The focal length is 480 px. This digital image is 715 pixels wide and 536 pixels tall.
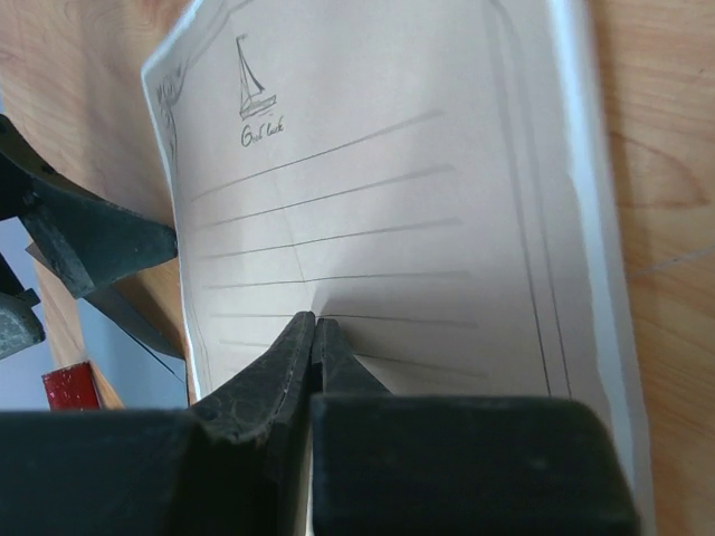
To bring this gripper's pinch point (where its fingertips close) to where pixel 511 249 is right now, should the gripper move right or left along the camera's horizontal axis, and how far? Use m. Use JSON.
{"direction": "right", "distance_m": 0.044}

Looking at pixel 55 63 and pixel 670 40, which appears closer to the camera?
pixel 670 40

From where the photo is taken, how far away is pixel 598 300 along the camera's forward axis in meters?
0.090

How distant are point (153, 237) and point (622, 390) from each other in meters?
0.195

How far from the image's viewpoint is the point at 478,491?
3.0 cm

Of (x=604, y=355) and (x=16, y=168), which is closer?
(x=604, y=355)

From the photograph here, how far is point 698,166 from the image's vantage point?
75mm

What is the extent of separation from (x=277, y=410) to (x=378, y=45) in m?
0.085

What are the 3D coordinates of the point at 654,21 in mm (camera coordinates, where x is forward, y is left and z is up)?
(74, -45, 38)

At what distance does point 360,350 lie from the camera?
142 mm

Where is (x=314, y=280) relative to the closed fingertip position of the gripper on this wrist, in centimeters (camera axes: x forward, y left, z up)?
(0.2, 0.1, 1.3)

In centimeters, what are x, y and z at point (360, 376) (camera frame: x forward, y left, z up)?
(9.4, 0.0, -2.1)

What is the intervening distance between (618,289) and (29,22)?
1.293 feet

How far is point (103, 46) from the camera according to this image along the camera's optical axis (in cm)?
23.2

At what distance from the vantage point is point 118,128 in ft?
0.794

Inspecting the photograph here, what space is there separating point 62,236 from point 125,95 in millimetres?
75

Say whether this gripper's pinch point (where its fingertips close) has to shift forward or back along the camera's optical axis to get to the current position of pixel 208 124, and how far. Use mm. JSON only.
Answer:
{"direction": "forward", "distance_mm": 27}

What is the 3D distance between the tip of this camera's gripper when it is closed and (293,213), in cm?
3.5

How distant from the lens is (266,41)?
0.140 meters

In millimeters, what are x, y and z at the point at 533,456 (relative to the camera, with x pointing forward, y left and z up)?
(32, -12, -12)

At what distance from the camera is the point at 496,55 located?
0.092 metres

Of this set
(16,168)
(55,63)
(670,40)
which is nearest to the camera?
(670,40)

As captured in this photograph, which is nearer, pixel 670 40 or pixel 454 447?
pixel 454 447

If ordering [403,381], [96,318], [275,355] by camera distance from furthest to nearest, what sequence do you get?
[96,318]
[403,381]
[275,355]

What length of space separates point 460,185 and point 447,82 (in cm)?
2.2

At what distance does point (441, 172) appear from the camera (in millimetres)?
108
